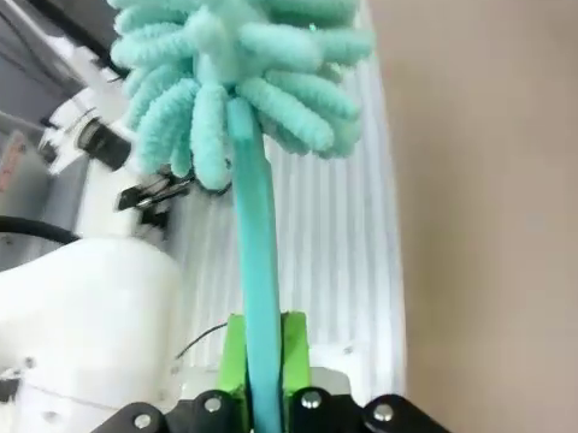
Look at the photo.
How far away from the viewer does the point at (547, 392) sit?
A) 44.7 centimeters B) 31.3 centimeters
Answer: B
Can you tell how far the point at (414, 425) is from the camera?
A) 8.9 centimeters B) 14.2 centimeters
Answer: A
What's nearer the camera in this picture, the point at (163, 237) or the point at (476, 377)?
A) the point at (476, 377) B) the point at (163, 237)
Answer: A
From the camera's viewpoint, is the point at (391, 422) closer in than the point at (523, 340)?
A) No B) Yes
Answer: B
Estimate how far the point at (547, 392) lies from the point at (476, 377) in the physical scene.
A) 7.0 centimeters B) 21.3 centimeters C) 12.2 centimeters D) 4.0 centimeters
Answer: A
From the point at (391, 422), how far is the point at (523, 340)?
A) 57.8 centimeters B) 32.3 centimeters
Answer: B
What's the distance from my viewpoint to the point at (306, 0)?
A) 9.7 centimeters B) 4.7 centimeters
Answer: A
